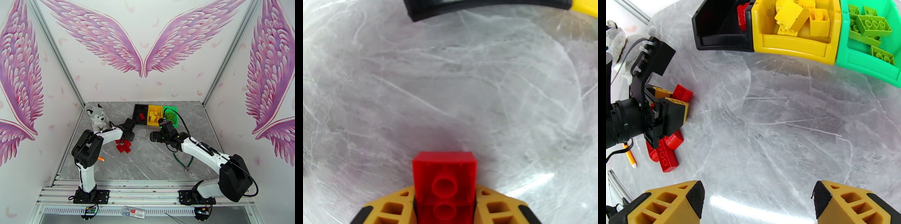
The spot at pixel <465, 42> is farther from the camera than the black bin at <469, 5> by 0.027m.
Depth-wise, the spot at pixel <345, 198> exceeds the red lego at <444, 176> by 0.039m.
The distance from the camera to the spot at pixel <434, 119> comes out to 0.099m.
